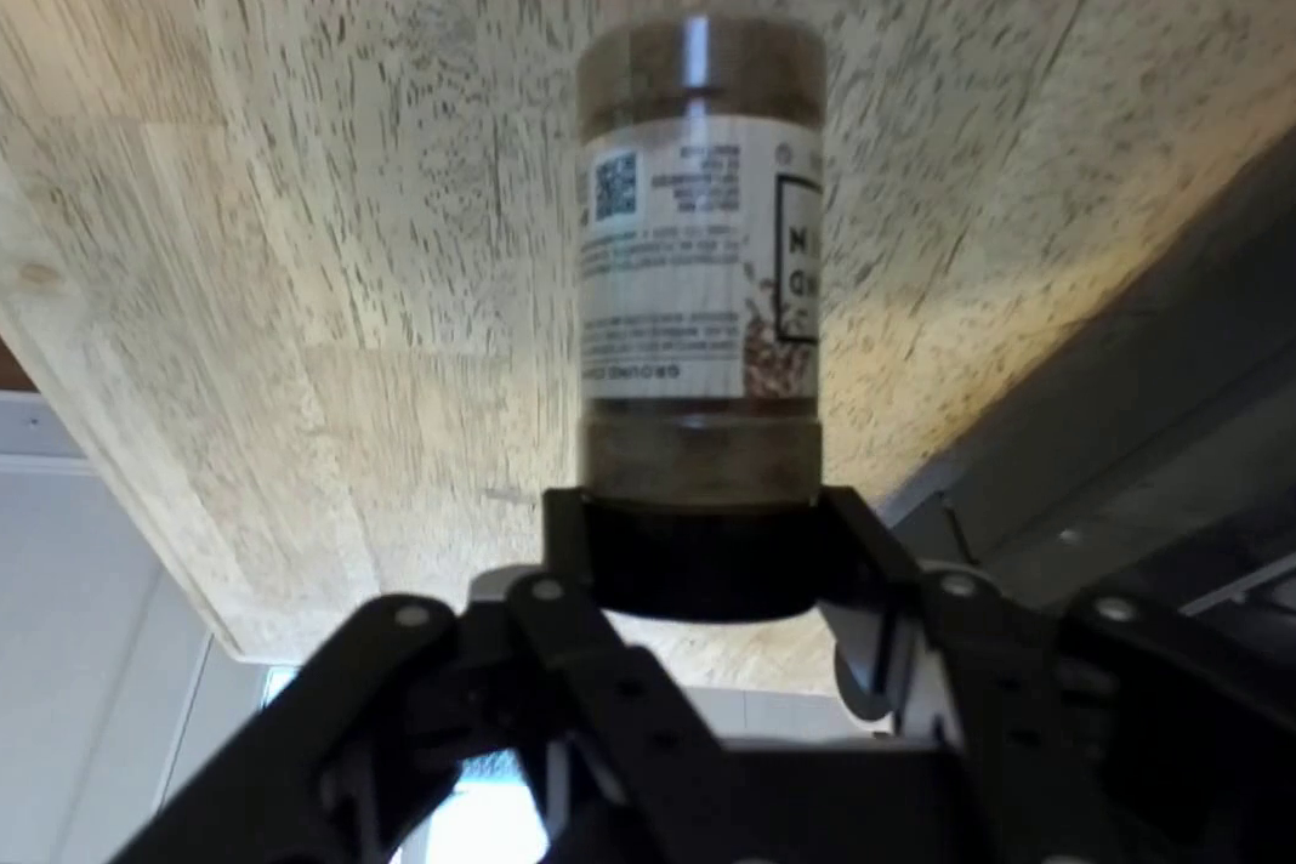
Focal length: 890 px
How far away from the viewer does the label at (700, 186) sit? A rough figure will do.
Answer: About 14cm from the camera.
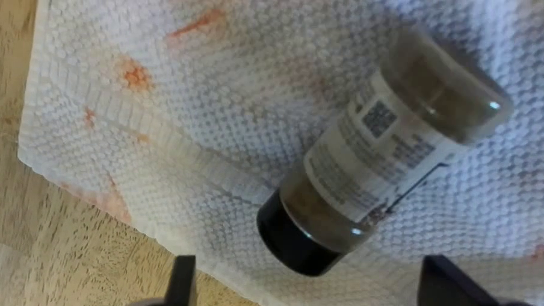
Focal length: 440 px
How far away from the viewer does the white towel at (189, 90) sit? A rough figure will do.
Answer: About 21cm from the camera.
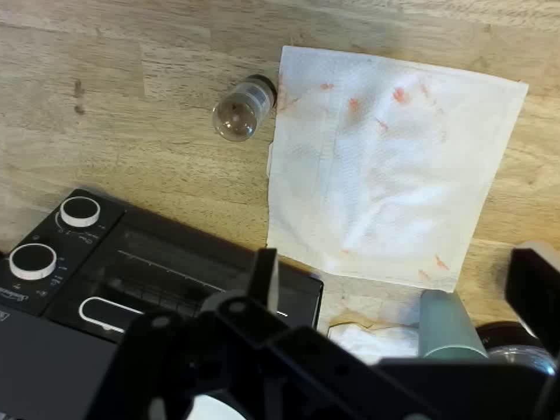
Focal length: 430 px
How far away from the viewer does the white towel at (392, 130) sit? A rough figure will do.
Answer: About 50cm from the camera.
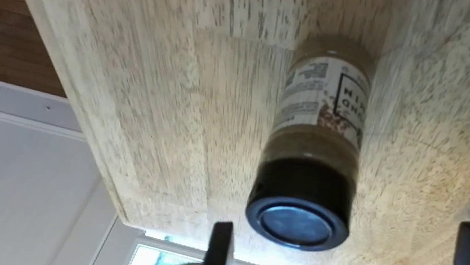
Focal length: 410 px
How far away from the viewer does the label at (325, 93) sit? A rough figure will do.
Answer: About 19cm from the camera.
